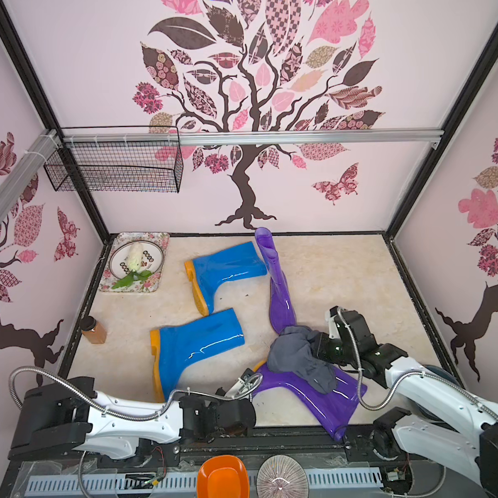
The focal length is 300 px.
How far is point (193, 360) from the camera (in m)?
0.877
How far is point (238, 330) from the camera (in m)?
0.916
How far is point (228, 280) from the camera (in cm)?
106.4
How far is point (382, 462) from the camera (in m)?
0.735
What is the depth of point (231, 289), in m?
1.068
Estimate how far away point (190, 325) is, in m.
0.963
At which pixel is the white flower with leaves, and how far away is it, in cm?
(135, 252), 110.8 cm
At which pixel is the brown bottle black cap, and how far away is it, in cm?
(94, 332), 87.6 cm
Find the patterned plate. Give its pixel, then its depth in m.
(152, 257), 1.142 m
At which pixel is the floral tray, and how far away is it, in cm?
(110, 279), 108.6 cm
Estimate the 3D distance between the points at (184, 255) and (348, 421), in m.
0.766
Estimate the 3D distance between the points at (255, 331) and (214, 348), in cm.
15.1
